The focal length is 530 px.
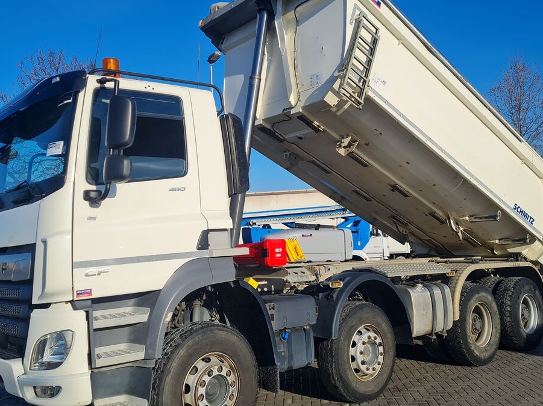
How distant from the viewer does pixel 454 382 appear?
649 cm

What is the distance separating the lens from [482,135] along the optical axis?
710 centimetres

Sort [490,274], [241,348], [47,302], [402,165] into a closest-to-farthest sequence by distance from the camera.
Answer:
[47,302], [241,348], [402,165], [490,274]

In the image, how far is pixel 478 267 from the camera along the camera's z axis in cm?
759

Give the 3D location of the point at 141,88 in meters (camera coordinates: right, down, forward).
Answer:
(-1.08, -0.96, 4.36)

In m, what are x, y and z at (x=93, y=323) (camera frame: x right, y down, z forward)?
(-1.28, 0.86, 3.76)

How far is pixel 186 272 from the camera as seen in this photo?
4239mm

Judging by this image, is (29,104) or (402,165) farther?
(402,165)

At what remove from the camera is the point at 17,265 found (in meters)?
3.94

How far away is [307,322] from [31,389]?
2579mm

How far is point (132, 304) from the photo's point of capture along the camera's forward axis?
4062mm

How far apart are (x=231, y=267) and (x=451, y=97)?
3.86m

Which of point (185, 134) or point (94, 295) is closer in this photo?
point (94, 295)

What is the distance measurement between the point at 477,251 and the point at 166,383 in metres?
6.21

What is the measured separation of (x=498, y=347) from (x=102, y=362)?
6.25m

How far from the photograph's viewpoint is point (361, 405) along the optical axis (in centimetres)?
558

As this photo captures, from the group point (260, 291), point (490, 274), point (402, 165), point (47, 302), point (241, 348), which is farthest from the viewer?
point (490, 274)

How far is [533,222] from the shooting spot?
7889 mm

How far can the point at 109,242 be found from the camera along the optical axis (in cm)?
392

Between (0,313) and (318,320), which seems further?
(318,320)

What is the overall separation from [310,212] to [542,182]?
44.5 ft

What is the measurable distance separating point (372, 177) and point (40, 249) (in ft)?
15.0

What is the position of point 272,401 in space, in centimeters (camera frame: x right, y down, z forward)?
(0, 217, 582)
